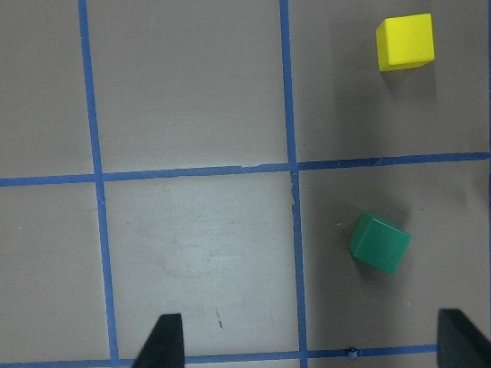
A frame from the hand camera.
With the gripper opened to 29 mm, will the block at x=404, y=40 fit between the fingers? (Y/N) N
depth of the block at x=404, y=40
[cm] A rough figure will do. 44 cm
